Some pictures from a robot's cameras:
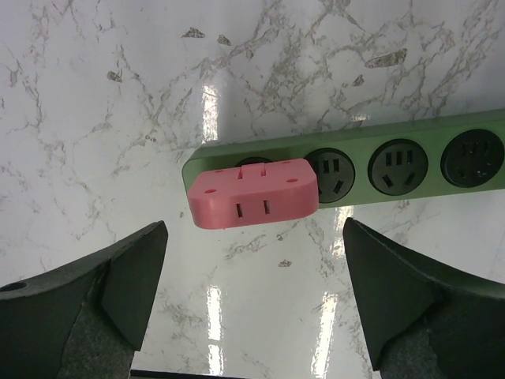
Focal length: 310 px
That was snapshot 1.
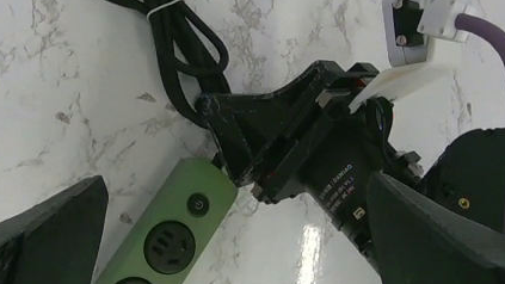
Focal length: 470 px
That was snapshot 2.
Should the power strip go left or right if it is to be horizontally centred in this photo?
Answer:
right
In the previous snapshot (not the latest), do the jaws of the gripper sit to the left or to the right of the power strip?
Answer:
left
